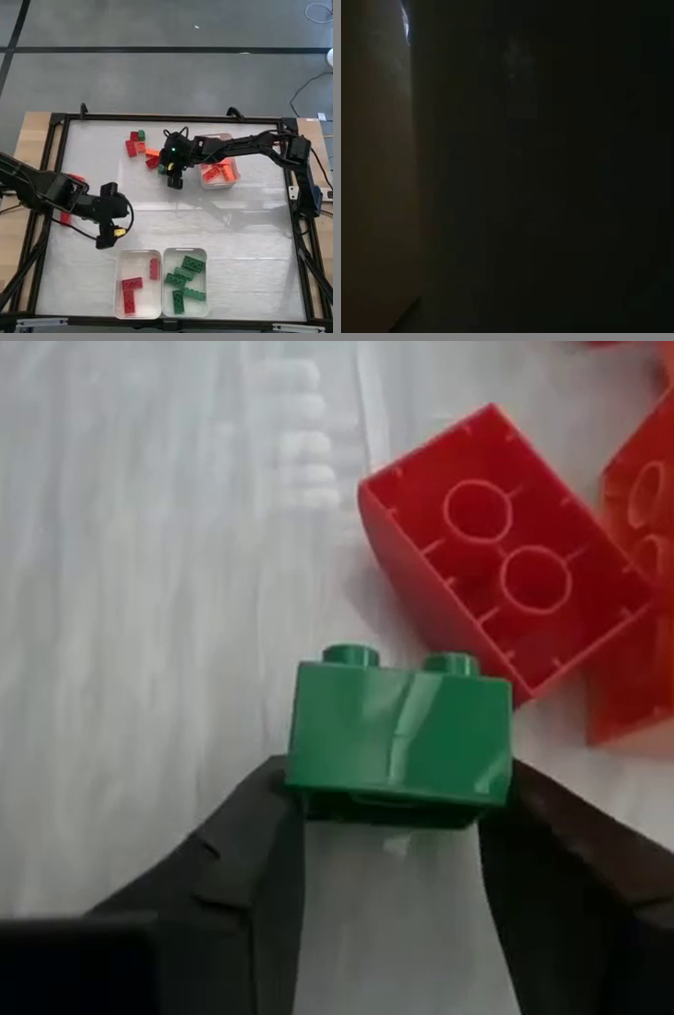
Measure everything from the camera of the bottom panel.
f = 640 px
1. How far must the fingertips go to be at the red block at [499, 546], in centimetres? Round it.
Distance is 5 cm.
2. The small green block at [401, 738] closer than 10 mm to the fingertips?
No.
